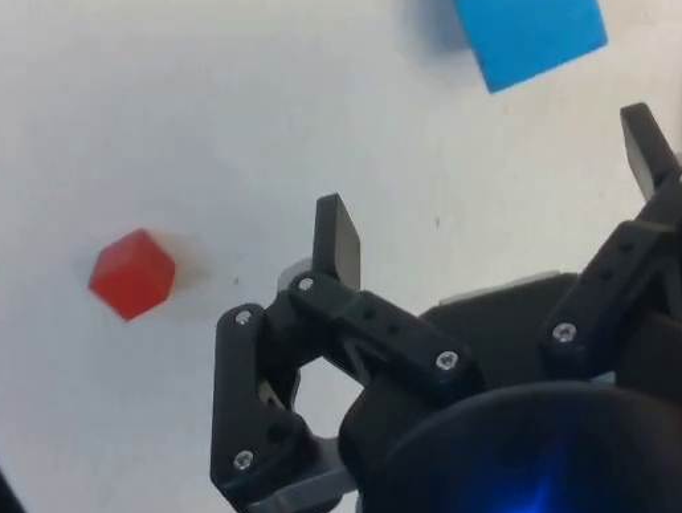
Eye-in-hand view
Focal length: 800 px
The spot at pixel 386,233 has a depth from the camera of 42.7 cm.
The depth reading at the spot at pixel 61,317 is 45.5 cm.
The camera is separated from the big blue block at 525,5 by 30.3 cm.
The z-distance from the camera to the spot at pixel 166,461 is 52.7 cm.
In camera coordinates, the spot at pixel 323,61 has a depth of 37.2 cm.
